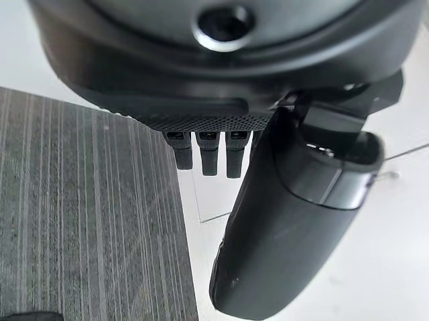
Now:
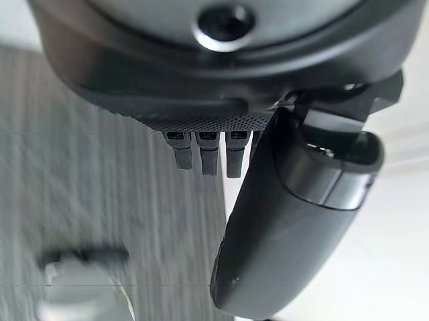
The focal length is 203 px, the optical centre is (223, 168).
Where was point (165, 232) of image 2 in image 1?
[111, 285]
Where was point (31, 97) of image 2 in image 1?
out of view
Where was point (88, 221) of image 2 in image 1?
[7, 279]
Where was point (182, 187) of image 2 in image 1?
[134, 227]
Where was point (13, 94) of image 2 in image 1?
out of view
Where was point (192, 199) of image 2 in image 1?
[146, 240]
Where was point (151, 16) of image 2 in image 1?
on the gripper
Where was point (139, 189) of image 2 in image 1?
[78, 234]
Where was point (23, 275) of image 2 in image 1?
out of view
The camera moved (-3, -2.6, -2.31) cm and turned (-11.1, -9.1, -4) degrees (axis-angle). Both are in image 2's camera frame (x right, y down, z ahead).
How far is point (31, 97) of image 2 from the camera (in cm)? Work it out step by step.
In image 1: out of view, so can't triangulate
Depth by eye ≈ 47.5 cm
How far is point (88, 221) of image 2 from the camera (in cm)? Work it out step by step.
In image 1: (7, 279)
Lens distortion: too large to triangulate
Depth by eye ≈ 50.2 cm
